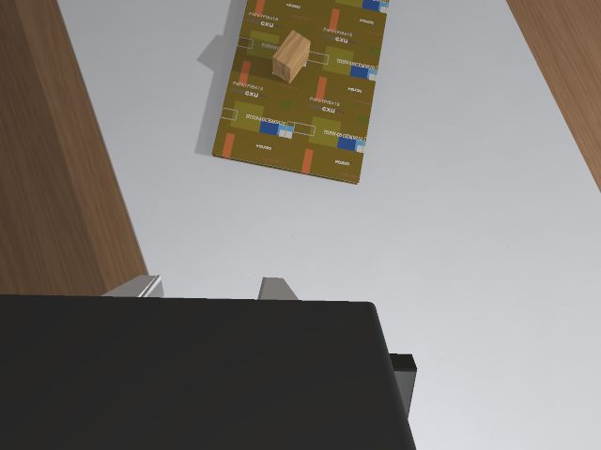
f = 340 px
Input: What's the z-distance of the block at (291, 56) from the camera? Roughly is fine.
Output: 360 mm
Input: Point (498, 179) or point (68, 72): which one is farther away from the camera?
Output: Point (68, 72)
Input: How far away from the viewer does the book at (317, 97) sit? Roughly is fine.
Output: 387 mm
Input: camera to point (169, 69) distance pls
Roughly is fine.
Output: 392 mm
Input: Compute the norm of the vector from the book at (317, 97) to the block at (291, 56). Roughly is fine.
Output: 52 mm
